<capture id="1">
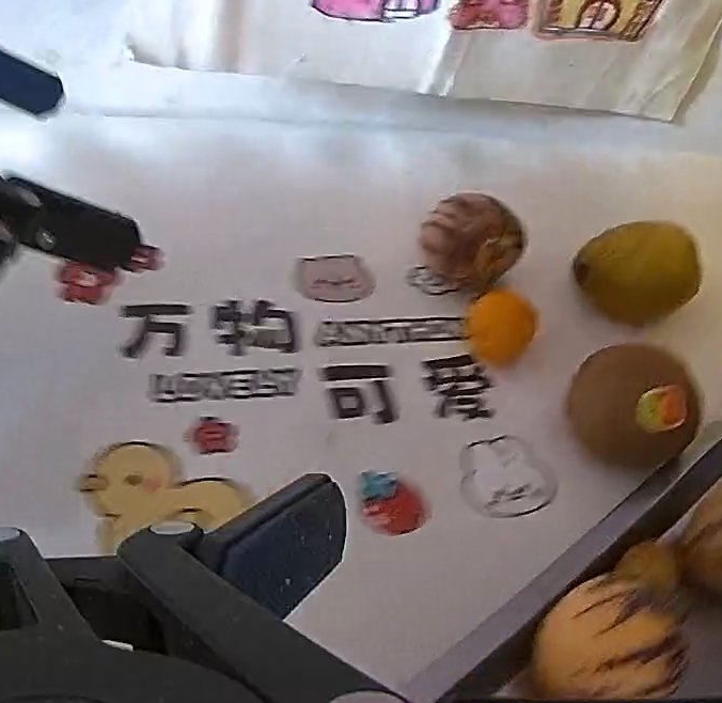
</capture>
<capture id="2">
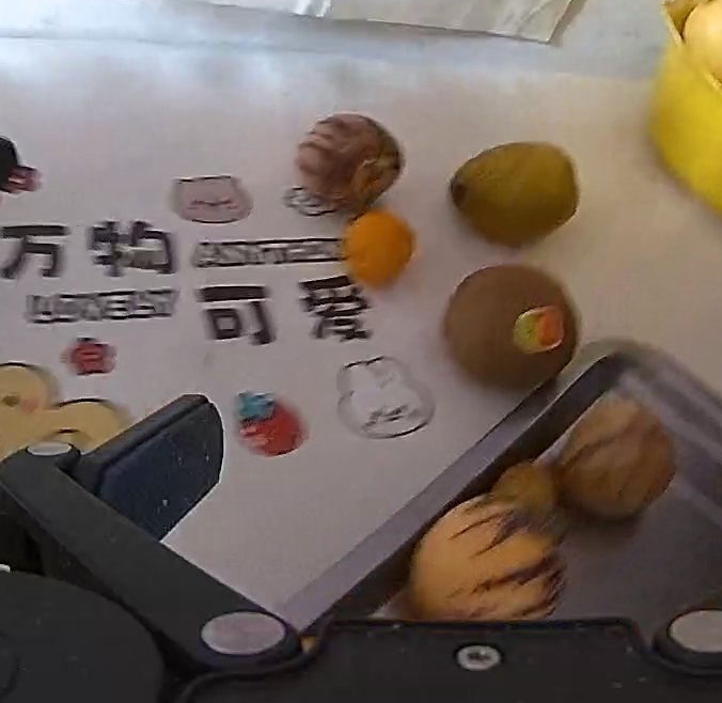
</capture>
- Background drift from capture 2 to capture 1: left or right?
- right
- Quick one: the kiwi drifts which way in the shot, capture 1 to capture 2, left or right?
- left
